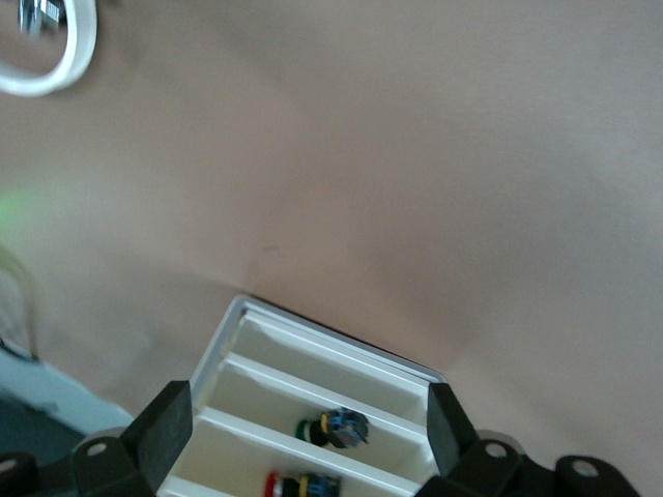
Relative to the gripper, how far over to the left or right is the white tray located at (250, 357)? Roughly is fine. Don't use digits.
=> left: nine centimetres
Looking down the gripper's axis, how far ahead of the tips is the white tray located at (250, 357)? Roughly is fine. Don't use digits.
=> thirty centimetres
